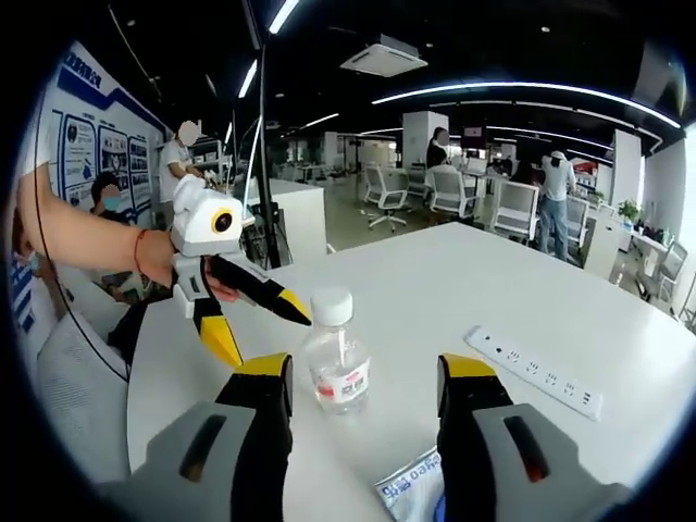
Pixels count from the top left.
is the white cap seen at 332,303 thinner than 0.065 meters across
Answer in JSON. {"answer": true}
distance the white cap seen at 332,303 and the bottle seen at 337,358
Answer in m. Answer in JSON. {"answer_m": 0.052}
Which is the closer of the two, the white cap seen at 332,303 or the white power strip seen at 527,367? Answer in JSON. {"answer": "white cap"}
